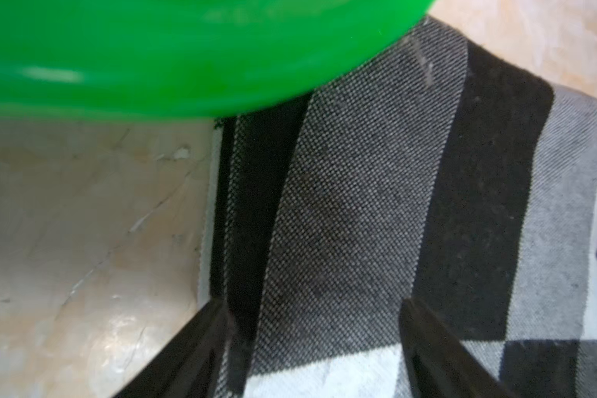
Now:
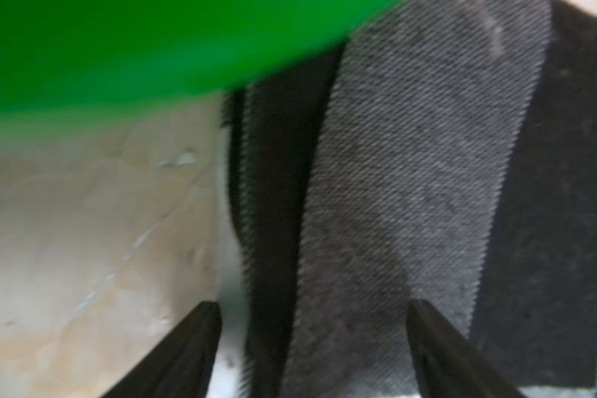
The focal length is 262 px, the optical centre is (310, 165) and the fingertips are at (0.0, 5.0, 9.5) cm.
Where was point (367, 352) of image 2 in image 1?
[333, 316]
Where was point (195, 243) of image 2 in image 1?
[186, 227]
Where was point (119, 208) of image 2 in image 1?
[118, 196]
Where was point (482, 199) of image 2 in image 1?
[420, 192]
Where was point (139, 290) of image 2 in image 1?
[133, 269]
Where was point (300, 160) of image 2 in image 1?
[280, 157]
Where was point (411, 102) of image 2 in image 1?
[368, 115]
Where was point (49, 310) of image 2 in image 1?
[46, 288]
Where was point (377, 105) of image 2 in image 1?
[343, 117]
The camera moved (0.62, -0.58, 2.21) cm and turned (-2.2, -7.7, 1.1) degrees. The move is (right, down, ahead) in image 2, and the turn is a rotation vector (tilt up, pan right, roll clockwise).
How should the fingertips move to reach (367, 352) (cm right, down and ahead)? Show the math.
In image 1: (333, 316)
Lens distortion: small
Without the rotation = (333, 316) rotated by (2.2, 7.7, -1.1) degrees = (371, 305)
Shift in y = 305 - 352 = -47 px
Pixels from centre = 305 - 165 = 140 px
Depth = (focal length * move down - pixels from centre * move ahead) / shift = (262 * (-0.58) - 140 * 2.21) / (-47) = (-151.96 - 309.4) / (-47) = -461.36 / (-47) = 9.8 cm
Right of the camera ≈ 2.2 cm
Down from the camera ≈ 6.6 cm
Offset = (right, down, depth) - fingertips = (2.2, 6.6, 9.8) - (0.0, 5.0, 9.5) = (2.2, 1.6, 0.3) cm
If I closed now, would that point be between the fingertips? maybe
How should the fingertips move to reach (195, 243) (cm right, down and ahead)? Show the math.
In image 1: (186, 227)
Lens distortion: small
Without the rotation = (186, 227) rotated by (2.2, 7.7, -1.1) degrees = (229, 215)
Shift in x = 229 - 195 = 34 px
Pixels from centre = 229 - 310 = -81 px
Depth = (focal length * move right - pixels from centre * move ahead) / shift = (262 * 0.62 - (-81) * 2.21) / 34 = (162.44 - (-179.01)) / 34 = 341.45 / 34 = 10.0 cm
Right of the camera ≈ -4.4 cm
Down from the camera ≈ 2.8 cm
Offset = (right, down, depth) - fingertips = (-4.4, 2.8, 10.0) - (0.0, 5.0, 9.5) = (-4.4, -2.2, 0.5) cm
If I closed now, would that point be between the fingertips? no
